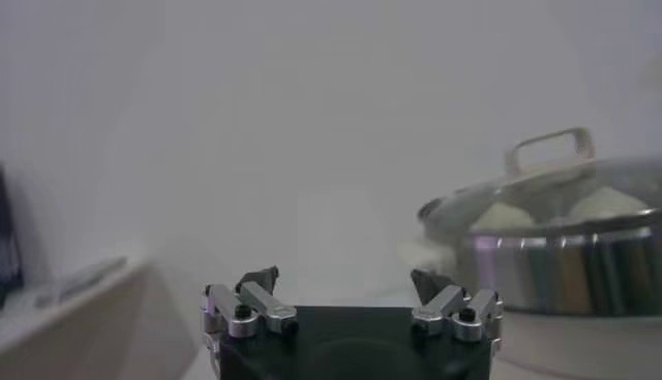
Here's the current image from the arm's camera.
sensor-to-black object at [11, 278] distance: 660 mm
